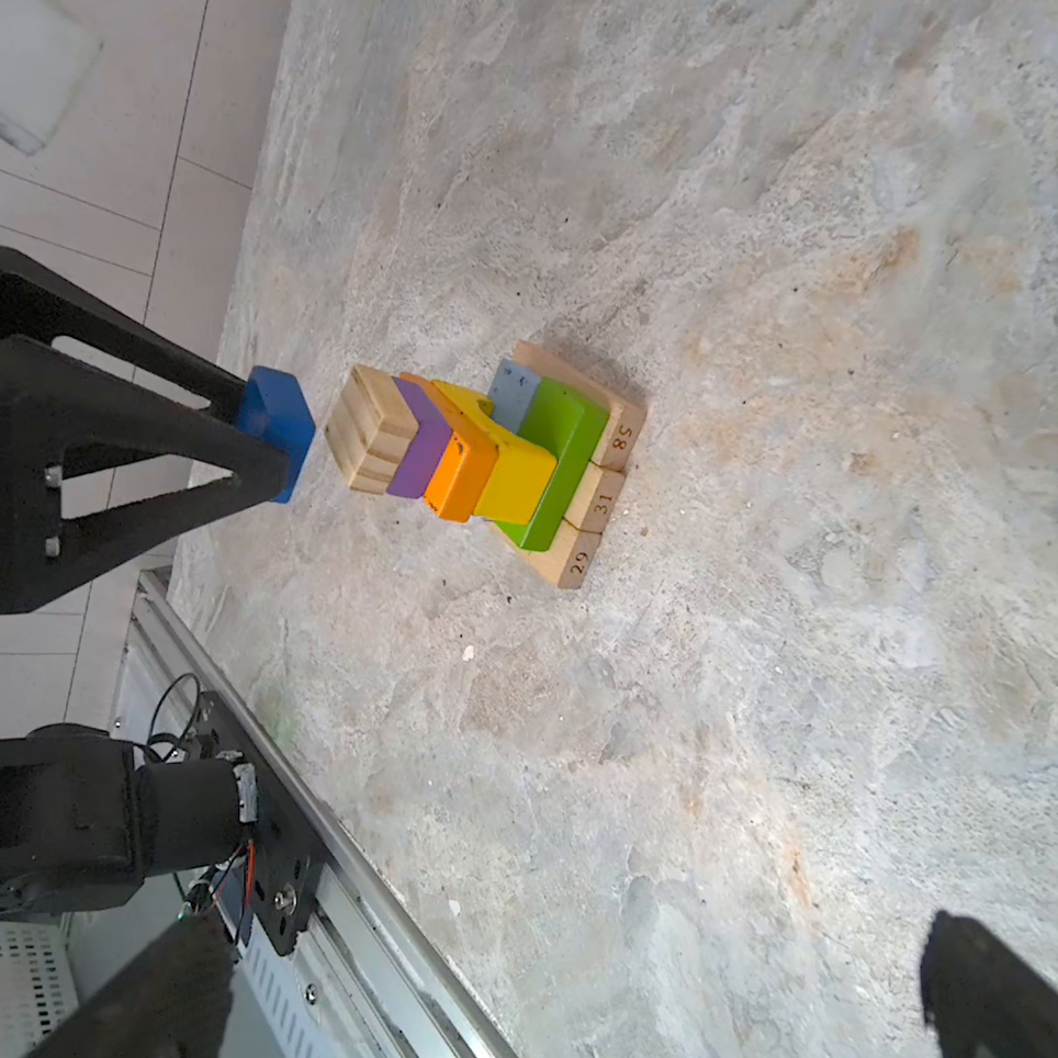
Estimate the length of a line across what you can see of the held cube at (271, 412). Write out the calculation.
Real size ~ 3.6 cm
Edges: (251, 371), (301, 473)
Apparent size = sqrt((301 - 251)**2 + (473 - 371)**2) = 114 px
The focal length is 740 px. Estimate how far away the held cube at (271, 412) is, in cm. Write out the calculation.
Distance from the camera = focal length * real size / apparent size = 740 * 3.6 / 114 = 23.4 cm
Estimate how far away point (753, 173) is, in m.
0.272
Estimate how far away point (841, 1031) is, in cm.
22.2
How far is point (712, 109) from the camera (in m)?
0.288
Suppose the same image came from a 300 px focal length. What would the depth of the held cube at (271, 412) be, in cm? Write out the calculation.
Distance from the camera = focal length * real size / apparent size = 300 * 3.6 / 114 = 9.5 cm
